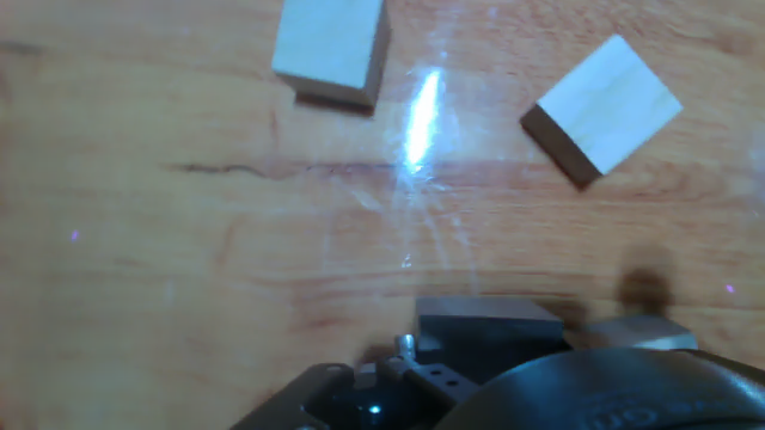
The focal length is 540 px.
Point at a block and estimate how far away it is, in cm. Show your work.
Position in the image: (610, 105)
Endpoints: (551, 156), (649, 70)
Apparent span = sqrt((649 - 551)^2 + (156 - 70)^2) = 130 px
Real span: about 6.6 cm
Depth = focal length * real span / apparent span = 540 * 6.6 / 130 = 27.4 cm
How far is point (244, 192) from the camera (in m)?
0.327
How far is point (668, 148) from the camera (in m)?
0.309
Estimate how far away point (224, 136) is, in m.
0.327
